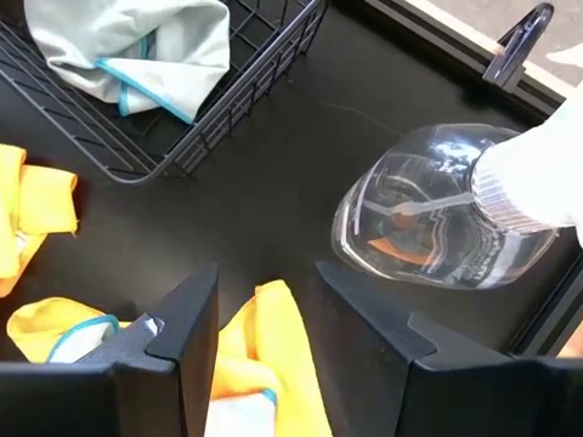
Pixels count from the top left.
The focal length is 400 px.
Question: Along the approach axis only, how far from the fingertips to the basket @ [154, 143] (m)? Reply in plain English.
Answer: Moving straight along its axis, the tool tip reaches the level of the basket @ [154, 143] after 0.264 m.

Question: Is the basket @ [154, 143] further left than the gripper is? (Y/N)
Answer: Y.

